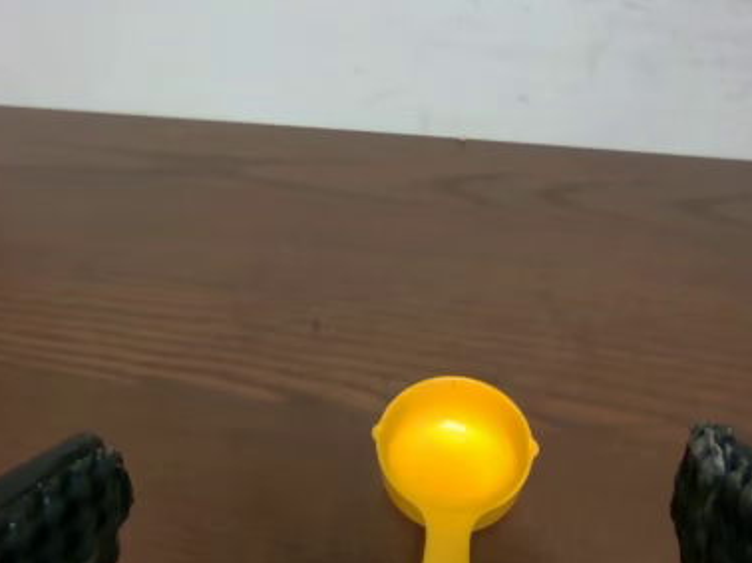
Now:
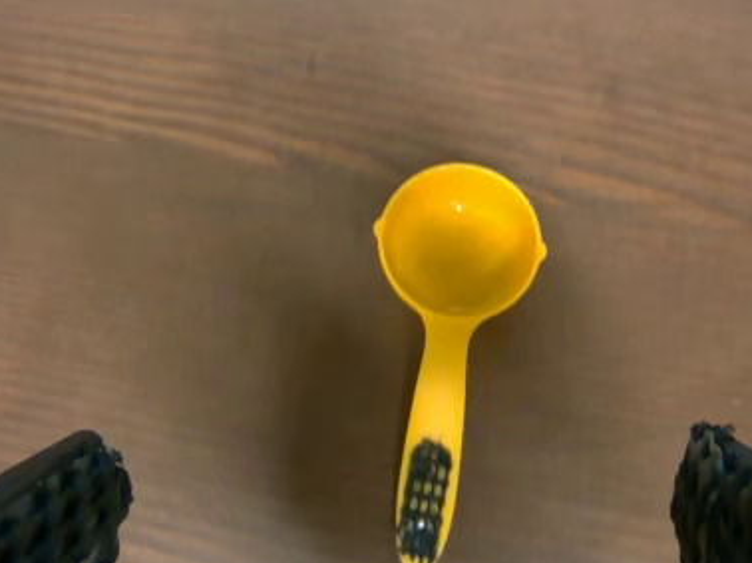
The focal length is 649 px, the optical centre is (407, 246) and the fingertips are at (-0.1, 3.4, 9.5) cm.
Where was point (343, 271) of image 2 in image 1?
[341, 490]
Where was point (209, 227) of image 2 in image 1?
[211, 454]
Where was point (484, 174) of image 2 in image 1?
[474, 384]
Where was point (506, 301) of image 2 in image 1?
[504, 495]
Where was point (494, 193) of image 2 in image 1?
[485, 399]
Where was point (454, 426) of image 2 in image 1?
out of view
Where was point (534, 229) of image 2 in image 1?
[524, 429]
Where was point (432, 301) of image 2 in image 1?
[430, 498]
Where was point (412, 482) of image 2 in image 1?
out of view
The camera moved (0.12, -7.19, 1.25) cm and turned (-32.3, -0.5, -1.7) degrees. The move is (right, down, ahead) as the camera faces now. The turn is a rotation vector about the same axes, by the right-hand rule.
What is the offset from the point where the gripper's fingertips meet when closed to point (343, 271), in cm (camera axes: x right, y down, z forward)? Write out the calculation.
In image 1: (341, 490)
Lens distortion: small
Without the rotation = (341, 490) rotated by (32.3, 0.5, 1.7) degrees = (348, 110)
Disparity in y = 110 - 271 = -161 px
Pixels from centre = 110 - 246 = -136 px
Depth = (focal length * move down - pixels from centre * move ahead) / disparity = (649 * (-7.19) - (-136) * 1.25) / (-161) = (-4666.31 - (-170)) / (-161) = -4496.31 / (-161) = 27.9 cm
Right of the camera = (x - centre x) * depth / focal length = (343 - 407) * 27.9 / 649 = -2.8 cm
Down from the camera = (y - centre y) * depth / focal length = (271 - 246) * 27.9 / 649 = 1.1 cm
From the fingertips = (right, down, depth) - fingertips = (-2.8, 1.1, 27.9) - (-0.1, 3.4, 9.5) = (-2.7, -2.3, 18.4) cm
If I closed now, would that point be between the fingertips? no
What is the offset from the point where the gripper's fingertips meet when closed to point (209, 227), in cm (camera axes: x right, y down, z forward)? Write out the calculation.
In image 1: (211, 454)
Lens distortion: small
Without the rotation = (211, 454) rotated by (32.3, 0.5, 1.7) degrees = (219, 72)
Disparity in y = 72 - 227 = -155 px
Pixels from centre = 72 - 246 = -174 px
Depth = (focal length * move down - pixels from centre * move ahead) / disparity = (649 * (-7.19) - (-174) * 1.25) / (-155) = (-4666.31 - (-217.5)) / (-155) = -4448.81 / (-155) = 28.7 cm
Right of the camera = (x - centre x) * depth / focal length = (209 - 407) * 28.7 / 649 = -8.8 cm
Down from the camera = (y - centre y) * depth / focal length = (227 - 246) * 28.7 / 649 = -0.8 cm
From the fingertips = (right, down, depth) - fingertips = (-8.8, -0.8, 28.7) - (-0.1, 3.4, 9.5) = (-8.7, -4.2, 19.2) cm
If I closed now, would that point be between the fingertips? no
